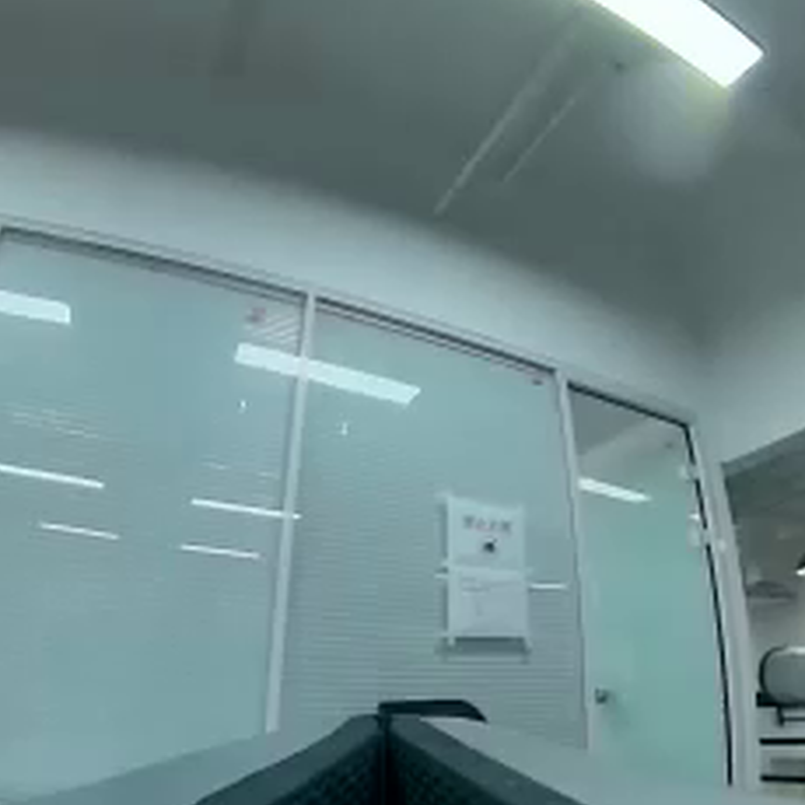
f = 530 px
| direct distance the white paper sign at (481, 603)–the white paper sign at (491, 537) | 251 mm |
